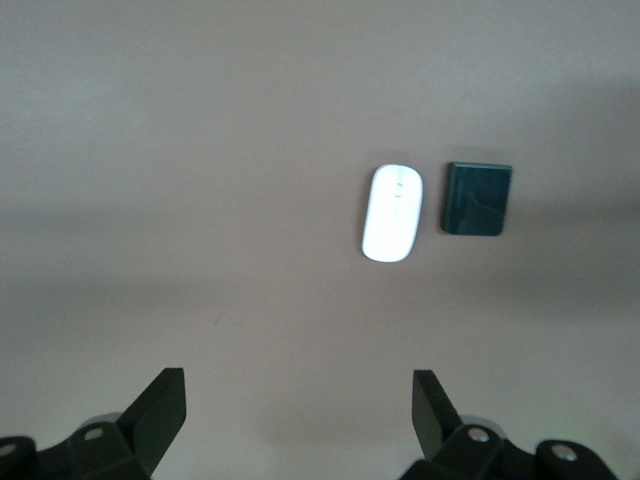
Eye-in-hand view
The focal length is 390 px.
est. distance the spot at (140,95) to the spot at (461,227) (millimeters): 383
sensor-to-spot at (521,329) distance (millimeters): 507
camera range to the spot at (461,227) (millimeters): 453
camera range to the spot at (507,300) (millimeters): 495
